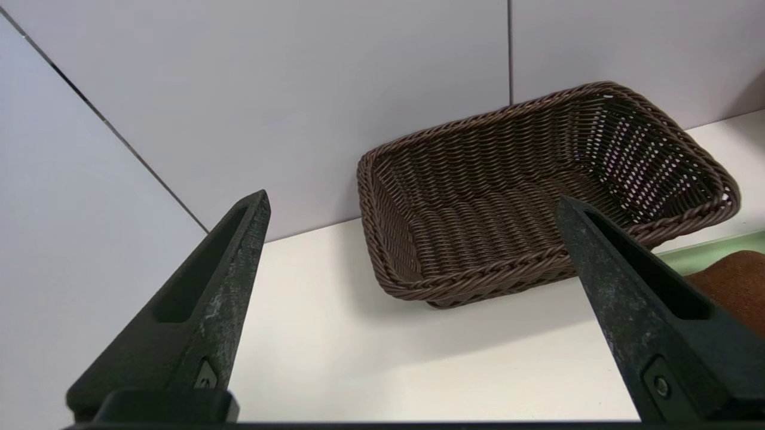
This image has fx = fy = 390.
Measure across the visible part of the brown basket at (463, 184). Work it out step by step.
Actual span ≈ 29.6 cm
Opposite edges: (366, 240), (698, 146)
Apparent span = √((698 − 366)² + (240 − 146)²) = 345 px
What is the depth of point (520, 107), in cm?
41.7
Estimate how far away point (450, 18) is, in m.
0.349
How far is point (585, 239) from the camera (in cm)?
10.1
